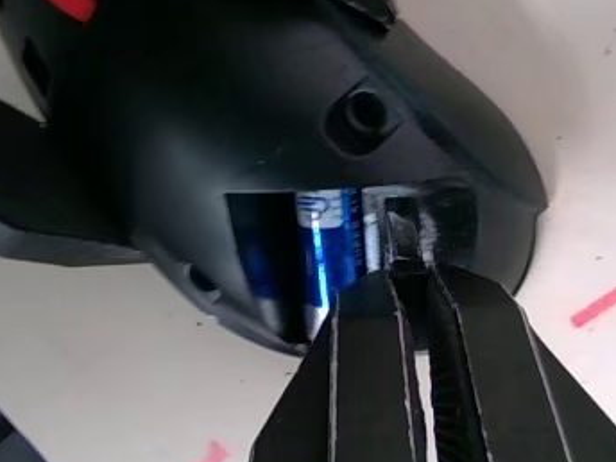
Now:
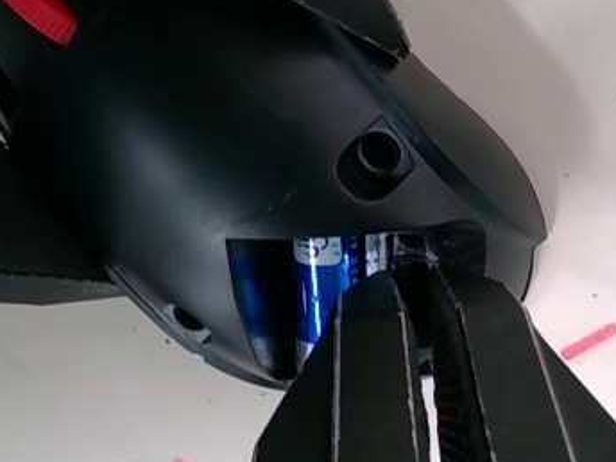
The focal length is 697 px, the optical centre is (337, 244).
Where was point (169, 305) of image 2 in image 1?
[183, 266]
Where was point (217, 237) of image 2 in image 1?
[217, 191]
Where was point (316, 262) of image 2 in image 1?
[318, 225]
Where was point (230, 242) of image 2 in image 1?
[229, 197]
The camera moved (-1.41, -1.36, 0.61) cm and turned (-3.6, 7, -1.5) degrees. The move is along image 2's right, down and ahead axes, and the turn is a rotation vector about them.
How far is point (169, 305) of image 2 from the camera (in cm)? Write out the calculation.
Same point in image 1: (183, 266)
Lens distortion: small
Without the rotation = (183, 266) rotated by (3.6, -7, 1.5) degrees = (91, 217)
Parallax in y = 217 - 305 = -88 px
Pixels from centre = 217 - 244 = -27 px
Depth = (focal length * move down - pixels from centre * move ahead) / parallax = (697 * (-1.36) - (-27) * 0.61) / (-88) = (-947.92 - (-16.47)) / (-88) = -931.45 / (-88) = 10.6 cm
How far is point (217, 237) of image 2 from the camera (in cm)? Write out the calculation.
Same point in image 1: (217, 191)
Lens distortion: small
Without the rotation = (217, 191) rotated by (3.6, -7, 1.5) degrees = (128, 140)
Parallax in y = 140 - 237 = -97 px
Pixels from centre = 140 - 244 = -104 px
Depth = (focal length * move down - pixels from centre * move ahead) / parallax = (697 * (-1.36) - (-104) * 0.61) / (-97) = (-947.92 - (-63.44)) / (-97) = -884.48 / (-97) = 9.1 cm
